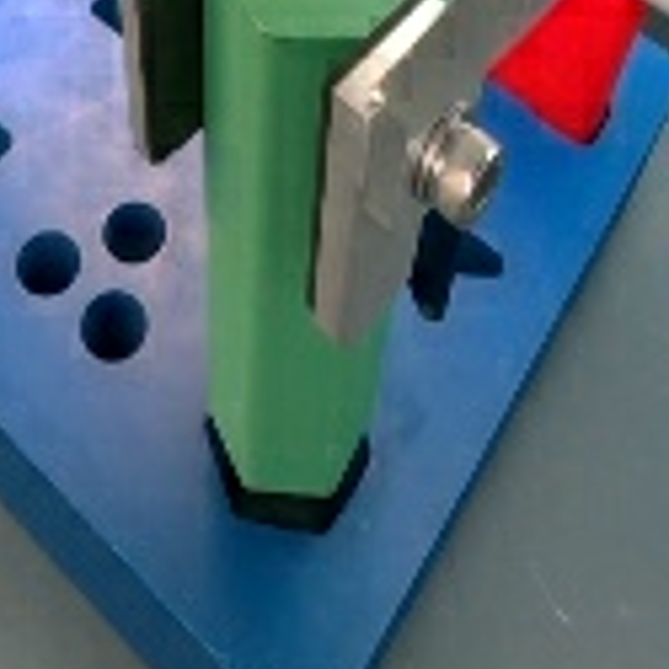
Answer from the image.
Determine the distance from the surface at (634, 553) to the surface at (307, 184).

Roughly 0.182 m.

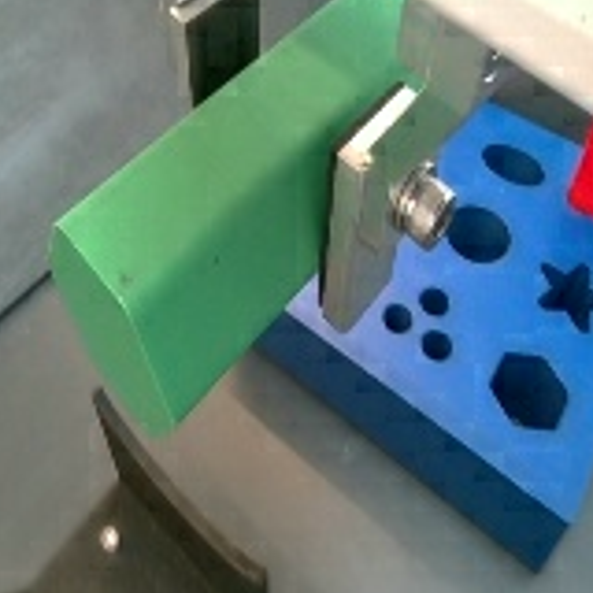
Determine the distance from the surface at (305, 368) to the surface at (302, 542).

Roughly 0.086 m.

